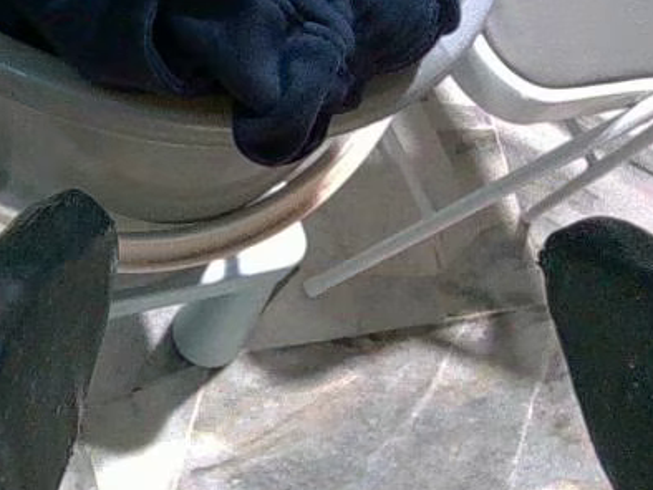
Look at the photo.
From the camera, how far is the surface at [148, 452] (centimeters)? 75.3 cm
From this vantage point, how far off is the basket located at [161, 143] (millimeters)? 213 mm
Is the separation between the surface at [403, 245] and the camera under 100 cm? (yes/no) Yes
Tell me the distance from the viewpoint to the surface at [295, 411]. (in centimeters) 84.4 cm
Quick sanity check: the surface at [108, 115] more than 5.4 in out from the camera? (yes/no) Yes
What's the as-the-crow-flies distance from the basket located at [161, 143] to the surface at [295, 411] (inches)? 26.6 in
